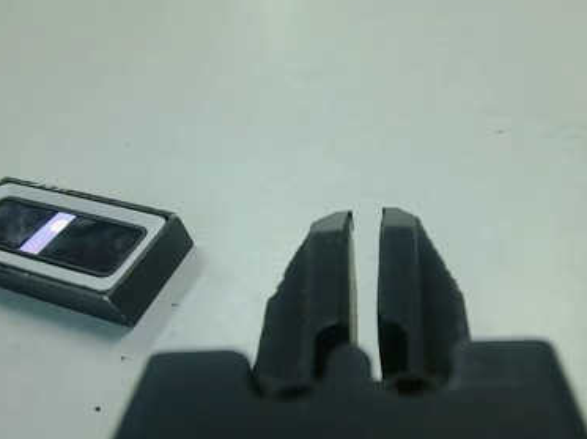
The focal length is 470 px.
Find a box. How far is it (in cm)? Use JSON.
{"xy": [118, 293], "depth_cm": 18.8}
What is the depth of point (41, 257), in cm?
20.1
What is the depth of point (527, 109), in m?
0.275
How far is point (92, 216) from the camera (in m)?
0.214
